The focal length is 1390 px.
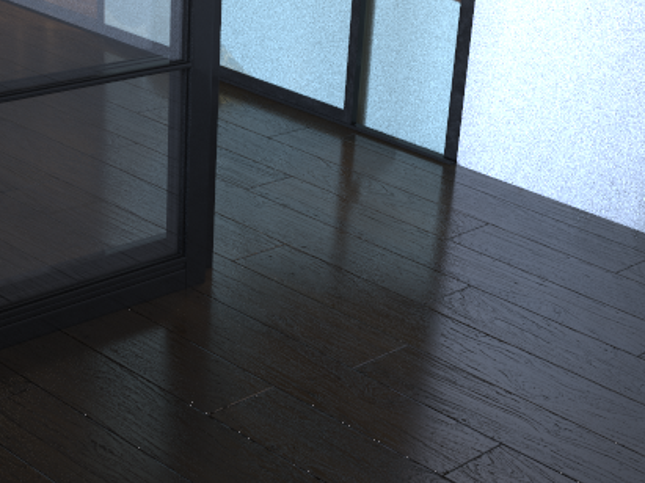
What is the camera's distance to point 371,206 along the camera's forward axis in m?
3.16

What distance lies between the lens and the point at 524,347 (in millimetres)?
2539

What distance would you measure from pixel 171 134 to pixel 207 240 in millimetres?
284

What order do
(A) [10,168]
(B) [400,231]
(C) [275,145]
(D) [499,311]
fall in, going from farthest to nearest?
1. (C) [275,145]
2. (B) [400,231]
3. (D) [499,311]
4. (A) [10,168]

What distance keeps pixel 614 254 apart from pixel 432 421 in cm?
89

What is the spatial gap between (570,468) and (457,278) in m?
0.73

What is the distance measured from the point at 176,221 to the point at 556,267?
2.67ft

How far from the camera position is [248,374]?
2.37 metres

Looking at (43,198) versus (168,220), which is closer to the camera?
(43,198)

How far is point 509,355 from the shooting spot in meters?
2.51

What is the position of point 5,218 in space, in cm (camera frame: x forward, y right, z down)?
(233, -52, -4)

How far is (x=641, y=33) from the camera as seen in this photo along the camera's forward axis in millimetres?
3017

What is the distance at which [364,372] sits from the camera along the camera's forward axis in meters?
2.41

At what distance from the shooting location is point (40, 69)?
2294 millimetres

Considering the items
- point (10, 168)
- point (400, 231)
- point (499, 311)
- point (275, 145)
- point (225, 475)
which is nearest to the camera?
point (225, 475)

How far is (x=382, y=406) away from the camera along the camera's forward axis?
230 centimetres

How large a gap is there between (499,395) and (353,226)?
0.77 metres

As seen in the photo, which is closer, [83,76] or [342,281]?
[83,76]

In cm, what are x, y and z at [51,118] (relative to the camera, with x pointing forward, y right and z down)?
(234, -45, -20)

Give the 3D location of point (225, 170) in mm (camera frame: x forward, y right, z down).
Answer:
(3306, -228, -166)

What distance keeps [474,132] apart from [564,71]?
31 centimetres

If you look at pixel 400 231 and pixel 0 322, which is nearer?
pixel 0 322

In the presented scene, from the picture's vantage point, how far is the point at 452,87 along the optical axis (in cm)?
343
